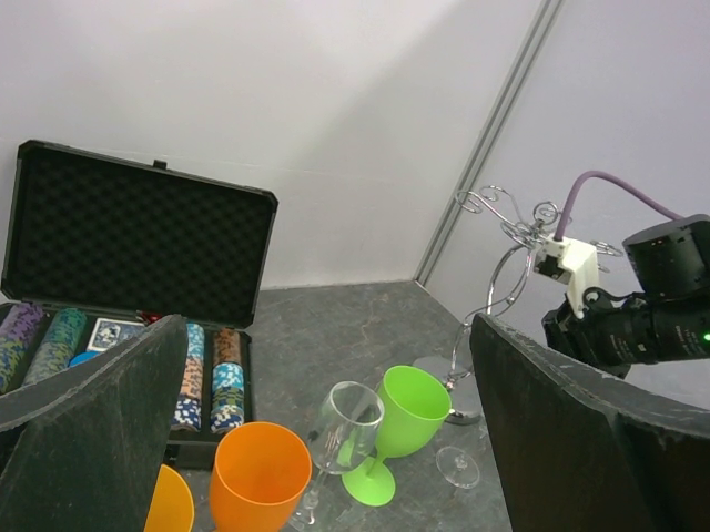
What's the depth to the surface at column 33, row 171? 58.6 cm
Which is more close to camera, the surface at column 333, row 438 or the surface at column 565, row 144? The surface at column 333, row 438
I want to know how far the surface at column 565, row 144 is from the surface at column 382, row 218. 38.3 cm
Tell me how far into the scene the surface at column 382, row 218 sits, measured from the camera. 103.0 cm
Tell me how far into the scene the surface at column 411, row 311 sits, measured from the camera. 103.9 cm
